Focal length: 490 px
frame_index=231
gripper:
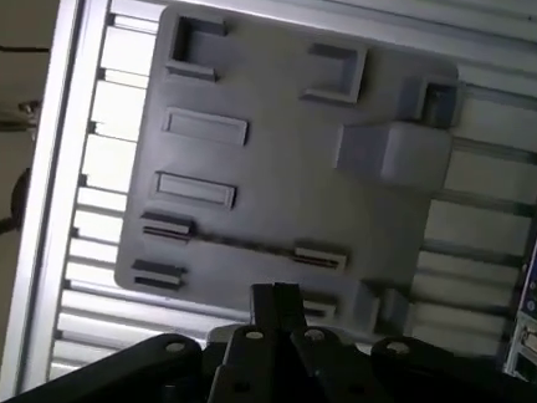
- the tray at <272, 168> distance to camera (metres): 0.353
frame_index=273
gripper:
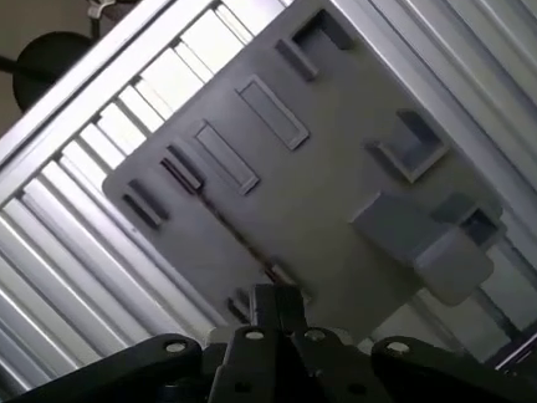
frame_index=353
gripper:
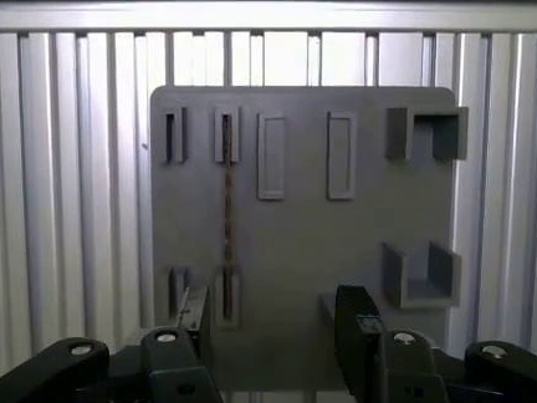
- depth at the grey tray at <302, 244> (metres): 0.345
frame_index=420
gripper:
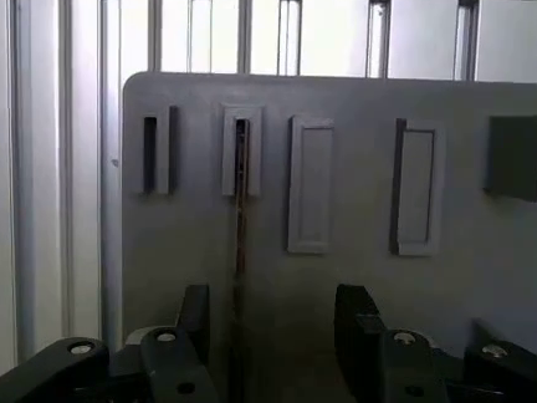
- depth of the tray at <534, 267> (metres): 0.232
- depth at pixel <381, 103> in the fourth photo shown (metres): 0.212
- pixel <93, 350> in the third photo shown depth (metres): 0.105
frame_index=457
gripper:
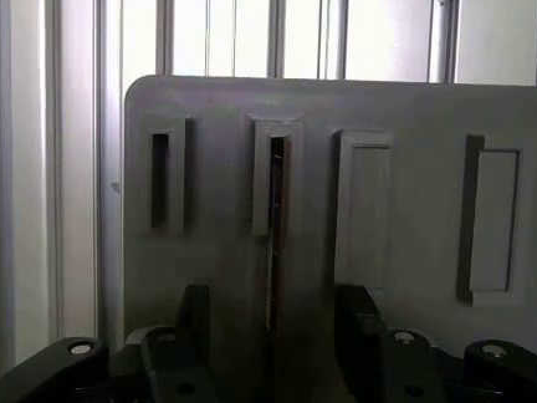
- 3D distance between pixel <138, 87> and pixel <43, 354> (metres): 0.095
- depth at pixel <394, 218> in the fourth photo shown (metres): 0.219
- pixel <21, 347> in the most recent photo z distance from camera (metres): 0.181
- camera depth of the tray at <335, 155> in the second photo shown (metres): 0.354
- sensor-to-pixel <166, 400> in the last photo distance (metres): 0.084
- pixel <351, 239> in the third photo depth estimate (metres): 0.347
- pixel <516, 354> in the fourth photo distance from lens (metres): 0.111
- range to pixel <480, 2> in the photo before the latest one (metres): 0.218
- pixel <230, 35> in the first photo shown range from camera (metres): 0.341
